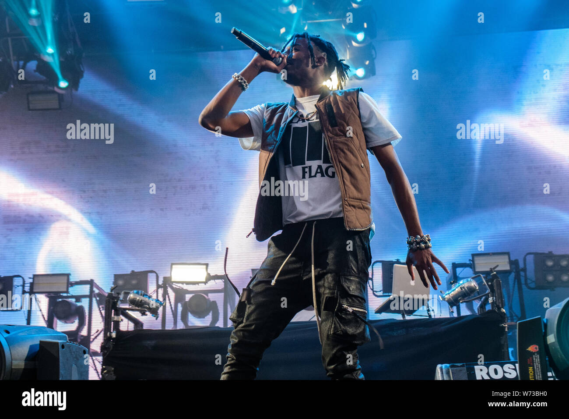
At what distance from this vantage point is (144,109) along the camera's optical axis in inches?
242

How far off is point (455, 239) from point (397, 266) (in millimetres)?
1306

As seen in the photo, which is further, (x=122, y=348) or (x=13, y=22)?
(x=13, y=22)

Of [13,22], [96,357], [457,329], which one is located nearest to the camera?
[457,329]

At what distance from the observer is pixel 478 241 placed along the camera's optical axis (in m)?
6.05

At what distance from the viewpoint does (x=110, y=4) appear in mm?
5465

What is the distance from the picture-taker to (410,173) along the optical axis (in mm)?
6340

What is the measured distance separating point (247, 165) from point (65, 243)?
2.74m

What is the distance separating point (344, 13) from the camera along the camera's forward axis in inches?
211

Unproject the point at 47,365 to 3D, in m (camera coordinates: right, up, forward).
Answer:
(-0.93, -0.61, 1.76)

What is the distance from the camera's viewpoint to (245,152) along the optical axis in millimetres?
6227

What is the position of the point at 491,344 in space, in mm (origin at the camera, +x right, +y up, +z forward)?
(1373, -897, 2967)

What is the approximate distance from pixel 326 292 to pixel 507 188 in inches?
210

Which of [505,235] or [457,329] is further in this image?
[505,235]

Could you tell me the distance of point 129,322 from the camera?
22.6 ft

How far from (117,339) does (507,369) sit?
8.23 ft

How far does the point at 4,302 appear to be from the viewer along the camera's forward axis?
5.71m

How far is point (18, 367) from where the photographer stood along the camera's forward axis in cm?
171

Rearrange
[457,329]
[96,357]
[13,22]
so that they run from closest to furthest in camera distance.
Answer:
1. [457,329]
2. [13,22]
3. [96,357]

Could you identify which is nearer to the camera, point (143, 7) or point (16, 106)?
point (143, 7)

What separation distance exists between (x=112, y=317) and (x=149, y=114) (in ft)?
11.6

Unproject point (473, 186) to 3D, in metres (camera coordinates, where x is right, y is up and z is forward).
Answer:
(2.60, 0.31, 6.15)

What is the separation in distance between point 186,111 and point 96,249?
2242 millimetres
